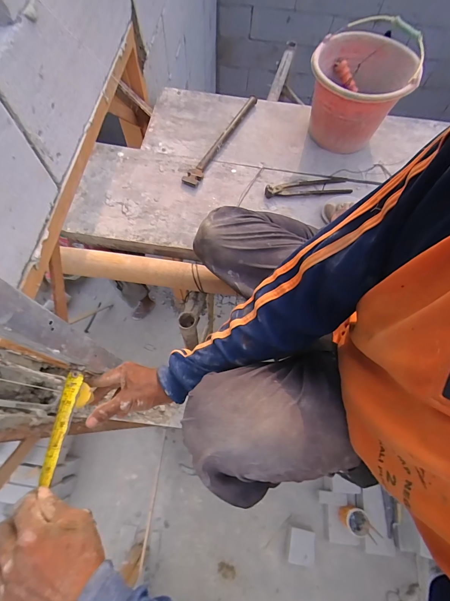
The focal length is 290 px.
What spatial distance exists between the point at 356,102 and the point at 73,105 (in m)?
0.639

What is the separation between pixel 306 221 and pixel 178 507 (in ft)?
7.925

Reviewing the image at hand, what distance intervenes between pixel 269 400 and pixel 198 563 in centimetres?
256.2

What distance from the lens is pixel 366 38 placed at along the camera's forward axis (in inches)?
32.30

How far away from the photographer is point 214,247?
1.762ft

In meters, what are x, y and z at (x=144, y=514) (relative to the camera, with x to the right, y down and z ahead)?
(-0.613, 1.633, 2.241)

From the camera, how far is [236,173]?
0.849 m

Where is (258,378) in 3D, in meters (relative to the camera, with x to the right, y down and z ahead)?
(0.042, 0.098, 0.368)

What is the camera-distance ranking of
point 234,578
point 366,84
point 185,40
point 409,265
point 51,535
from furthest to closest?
point 234,578 > point 185,40 > point 366,84 > point 51,535 > point 409,265

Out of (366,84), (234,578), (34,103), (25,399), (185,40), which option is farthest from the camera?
(234,578)

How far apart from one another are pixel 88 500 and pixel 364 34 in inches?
118.98

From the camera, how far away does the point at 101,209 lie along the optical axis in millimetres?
761

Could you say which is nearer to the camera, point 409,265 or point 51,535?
point 409,265

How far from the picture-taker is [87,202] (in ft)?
2.522

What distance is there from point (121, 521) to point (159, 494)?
339mm

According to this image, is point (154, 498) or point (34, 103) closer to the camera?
point (34, 103)

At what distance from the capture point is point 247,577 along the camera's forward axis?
2.156 metres

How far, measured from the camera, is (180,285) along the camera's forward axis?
0.716 metres

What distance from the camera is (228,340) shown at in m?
0.412

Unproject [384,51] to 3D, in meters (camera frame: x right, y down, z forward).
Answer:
(0.442, -0.690, 0.815)

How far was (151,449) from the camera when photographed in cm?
246.7

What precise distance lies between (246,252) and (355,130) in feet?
1.883

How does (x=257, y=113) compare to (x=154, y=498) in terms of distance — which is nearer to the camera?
(x=257, y=113)
